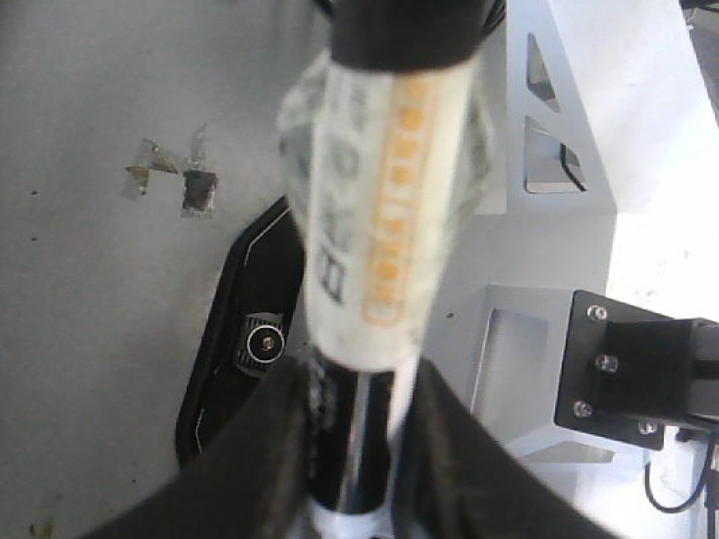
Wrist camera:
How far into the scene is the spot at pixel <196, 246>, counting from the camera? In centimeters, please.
Its depth is about 104 centimeters.
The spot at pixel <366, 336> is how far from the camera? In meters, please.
The camera is 0.08 meters from the spot at pixel <366, 336>.
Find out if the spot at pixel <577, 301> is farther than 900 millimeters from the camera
no
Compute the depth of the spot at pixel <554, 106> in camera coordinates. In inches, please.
Depth: 19 inches.
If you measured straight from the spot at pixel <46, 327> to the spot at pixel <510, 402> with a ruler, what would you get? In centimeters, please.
About 72 centimeters, straight-line.
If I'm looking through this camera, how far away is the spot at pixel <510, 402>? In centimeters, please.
The spot at pixel <510, 402> sits about 50 centimeters away.
